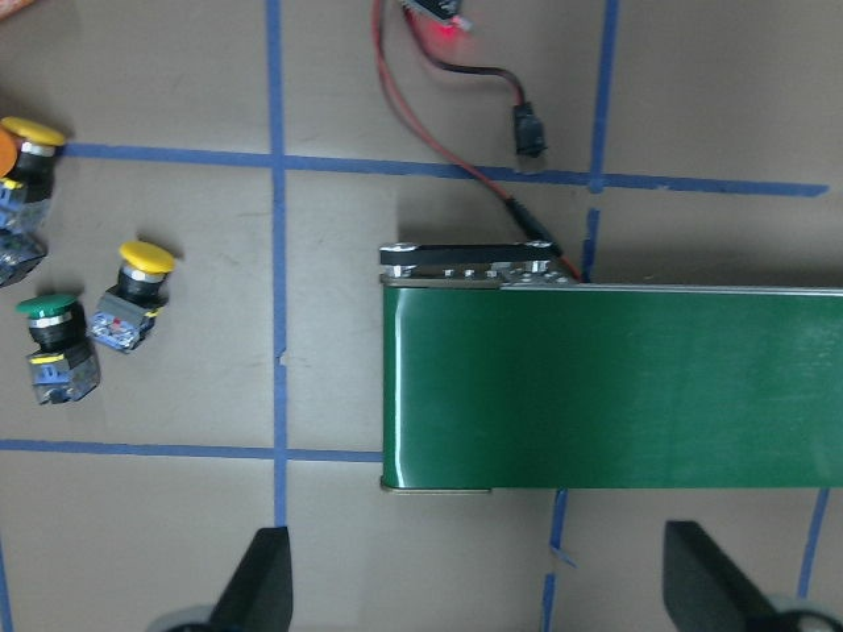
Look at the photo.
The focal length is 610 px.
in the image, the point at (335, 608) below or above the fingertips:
below
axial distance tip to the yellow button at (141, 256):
11.4 inches
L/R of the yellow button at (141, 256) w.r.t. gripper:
left
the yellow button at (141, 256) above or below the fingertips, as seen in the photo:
above
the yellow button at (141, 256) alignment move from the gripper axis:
8.6 inches to the left, 2.8 inches up
